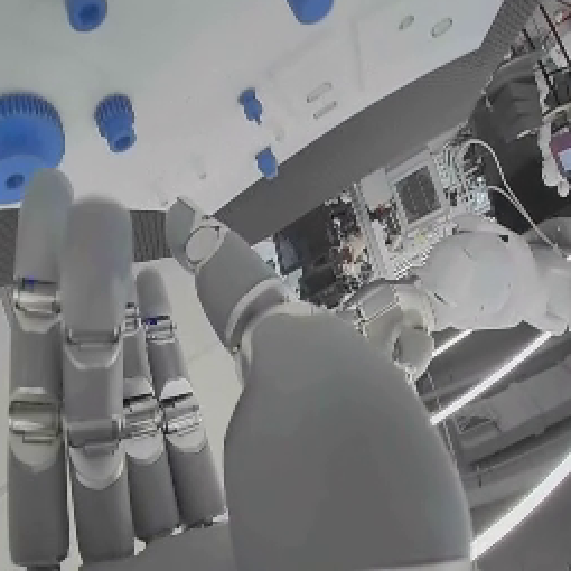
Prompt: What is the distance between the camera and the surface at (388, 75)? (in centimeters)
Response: It's about 28.2 centimeters away.

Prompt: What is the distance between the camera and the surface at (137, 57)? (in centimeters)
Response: It's about 13.1 centimeters away.

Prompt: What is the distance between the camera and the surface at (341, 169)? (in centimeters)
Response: It's about 55.6 centimeters away.

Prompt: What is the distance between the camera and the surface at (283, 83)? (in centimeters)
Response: It's about 22.7 centimeters away.

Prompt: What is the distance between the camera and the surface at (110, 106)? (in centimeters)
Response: It's about 14.2 centimeters away.

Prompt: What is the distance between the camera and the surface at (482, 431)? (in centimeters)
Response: It's about 331.4 centimeters away.

